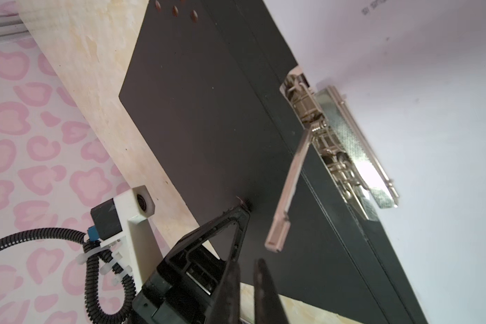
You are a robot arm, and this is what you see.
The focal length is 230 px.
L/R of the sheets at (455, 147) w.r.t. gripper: right
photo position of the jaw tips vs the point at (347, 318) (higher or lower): higher
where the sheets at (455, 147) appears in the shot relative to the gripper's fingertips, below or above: above
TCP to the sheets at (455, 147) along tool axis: 1 in
